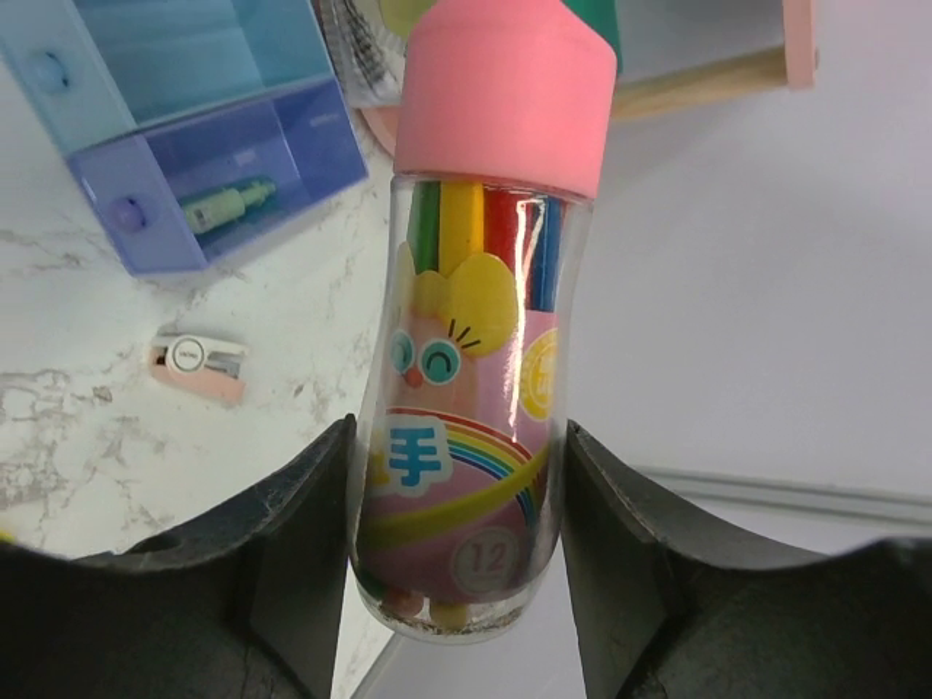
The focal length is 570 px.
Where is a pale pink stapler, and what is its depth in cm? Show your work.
Location: (198, 364)
Opposite edges: (151, 352), (238, 374)
Apparent size = √((238 − 151)² + (374 − 352)²) = 90 px
True size ≈ 5.5 cm
Depth = focal length × true size / apparent size = 570 × 5.5 / 90 = 34.8 cm
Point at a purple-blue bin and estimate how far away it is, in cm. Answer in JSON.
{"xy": [289, 139], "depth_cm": 44.6}
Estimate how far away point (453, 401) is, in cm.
10.5
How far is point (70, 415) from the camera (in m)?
0.32
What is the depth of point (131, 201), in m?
0.31
